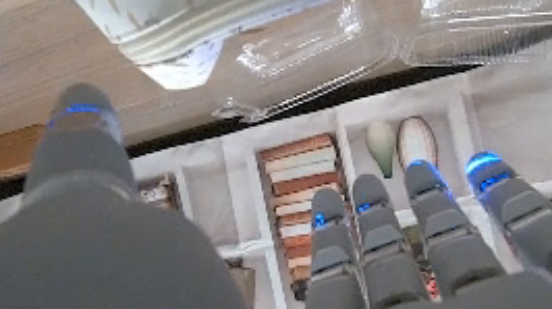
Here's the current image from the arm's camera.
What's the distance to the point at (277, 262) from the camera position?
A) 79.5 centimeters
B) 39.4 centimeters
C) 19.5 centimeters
A) 79.5 centimeters
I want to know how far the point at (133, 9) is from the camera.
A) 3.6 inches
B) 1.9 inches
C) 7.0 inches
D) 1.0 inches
C) 7.0 inches
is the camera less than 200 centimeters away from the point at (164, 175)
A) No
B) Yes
B) Yes
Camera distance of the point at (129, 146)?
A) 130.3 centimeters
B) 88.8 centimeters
B) 88.8 centimeters
